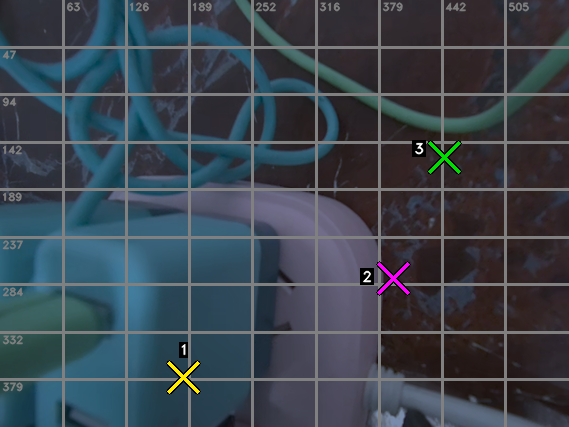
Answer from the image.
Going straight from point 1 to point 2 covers 7.1 centimetres.
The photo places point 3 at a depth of 9.9 centimetres.
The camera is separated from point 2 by 10.8 centimetres.
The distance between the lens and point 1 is 6.1 centimetres.
